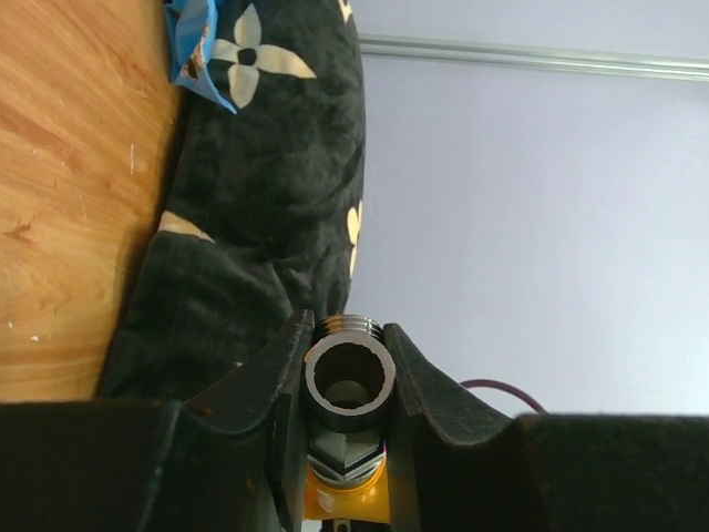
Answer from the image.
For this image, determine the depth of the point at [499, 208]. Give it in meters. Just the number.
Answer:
0.886
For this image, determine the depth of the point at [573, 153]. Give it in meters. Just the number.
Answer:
0.902
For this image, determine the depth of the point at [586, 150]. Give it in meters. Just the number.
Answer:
0.903
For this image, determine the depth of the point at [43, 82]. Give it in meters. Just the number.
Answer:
0.302
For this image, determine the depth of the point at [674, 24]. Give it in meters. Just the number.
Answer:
0.921
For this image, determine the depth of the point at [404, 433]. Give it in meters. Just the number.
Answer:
0.081
